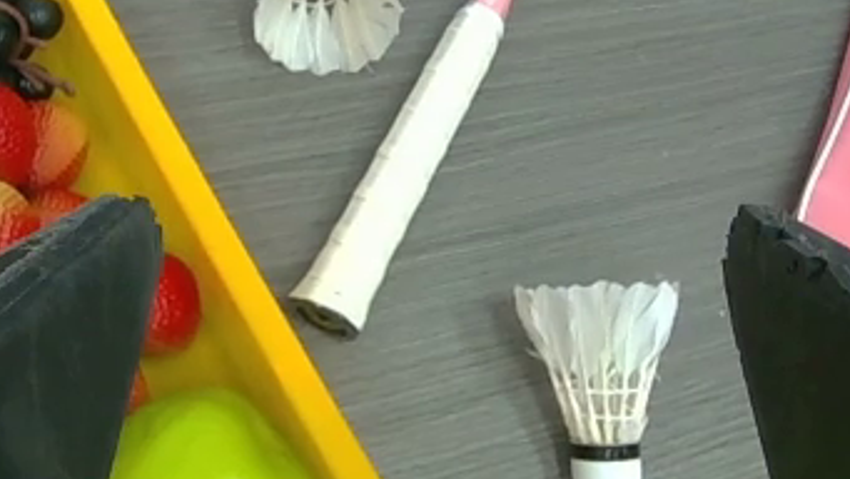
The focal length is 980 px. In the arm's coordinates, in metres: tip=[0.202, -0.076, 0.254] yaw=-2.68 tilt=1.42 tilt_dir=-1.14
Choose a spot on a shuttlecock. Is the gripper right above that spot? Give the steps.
Shuttlecock: pixel (599, 335)
Where the gripper would land: (313, 456)
Gap right in the picture ≈ 0.105 m
Gap up in the picture ≈ 0.053 m
Picture right, in the arm's axes = (cos(yaw), sin(yaw)) = (cos(-2.68), sin(-2.68)) = (-0.895, -0.445)
Picture up, in the arm's axes = (-sin(yaw), cos(yaw)) = (0.445, -0.895)
Move = gap right · picture right + gap up · picture up = 0.105 · (-0.895, -0.445) + 0.053 · (0.445, -0.895) = (-0.070, -0.094) m
Goal = tip + move = (0.202, -0.076) + (-0.070, -0.094) = (0.132, -0.170) m
Distance to move = √((-0.070)² + (-0.094)²) = 0.117 m
Lined up (within 0.02 m)? 0.117 ≥ 0.02, so no
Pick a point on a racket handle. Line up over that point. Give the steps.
Racket handle: pixel (340, 285)
Where the gripper would land: (313, 456)
Gap right in the picture ≈ 0.008 m
Gap up in the picture ≈ 0.068 m
Picture right, in the arm's axes = (cos(yaw), sin(yaw)) = (cos(-2.68), sin(-2.68)) = (-0.895, -0.445)
Picture up, in the arm's axes = (-sin(yaw), cos(yaw)) = (0.445, -0.895)
Move = gap right · picture right + gap up · picture up = 0.008 · (-0.895, -0.445) + 0.068 · (0.445, -0.895) = (0.023, -0.064) m
Goal = tip + move = (0.202, -0.076) + (0.023, -0.064) = (0.225, -0.140) m
Distance to move = √(0.023² + (-0.064)²) = 0.068 m
Lined up already (within 0.02 m)? 0.068 ≥ 0.02, so no
